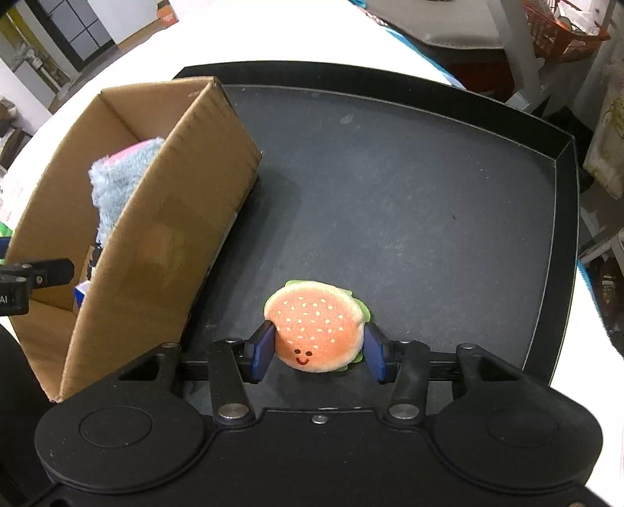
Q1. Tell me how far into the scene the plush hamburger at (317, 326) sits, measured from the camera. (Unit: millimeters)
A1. 130 millimeters

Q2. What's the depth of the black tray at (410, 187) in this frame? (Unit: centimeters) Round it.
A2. 19 centimeters

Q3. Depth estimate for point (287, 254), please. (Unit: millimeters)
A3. 195 millimeters

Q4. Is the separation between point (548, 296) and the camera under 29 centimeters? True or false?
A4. true

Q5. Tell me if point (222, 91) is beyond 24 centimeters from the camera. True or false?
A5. false

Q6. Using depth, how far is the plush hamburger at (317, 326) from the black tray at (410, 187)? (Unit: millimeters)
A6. 122 millimeters

